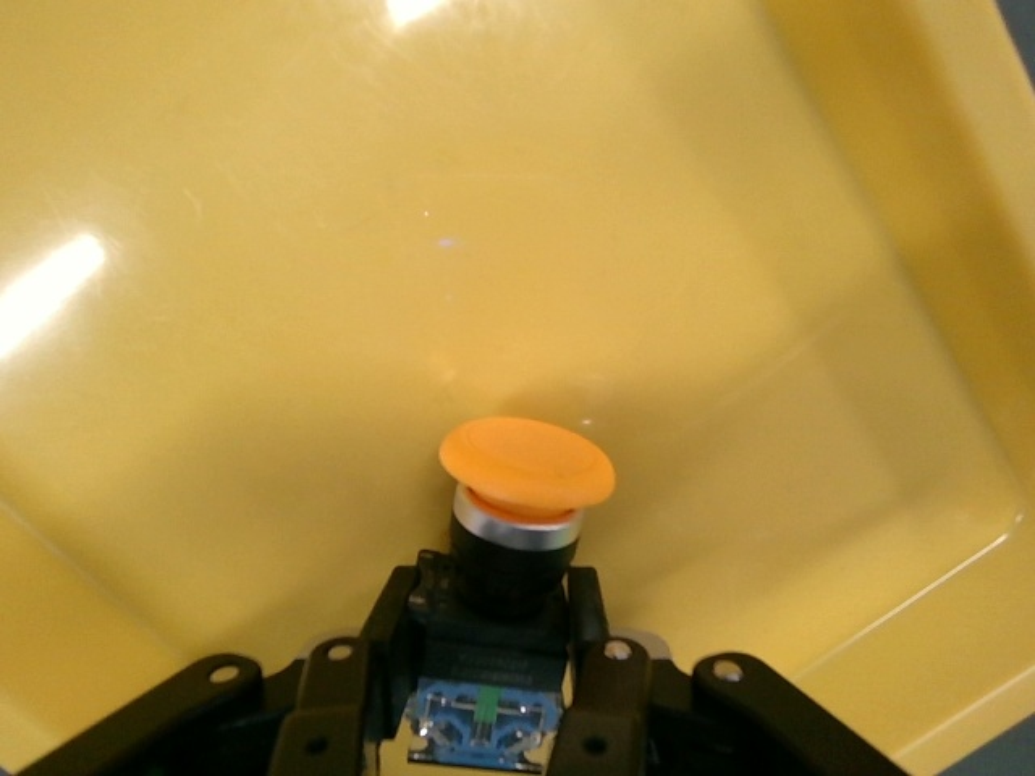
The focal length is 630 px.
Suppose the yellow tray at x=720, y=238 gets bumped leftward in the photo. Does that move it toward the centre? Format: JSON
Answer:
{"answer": "yes"}
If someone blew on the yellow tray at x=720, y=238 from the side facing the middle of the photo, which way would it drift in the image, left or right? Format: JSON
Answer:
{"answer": "right"}
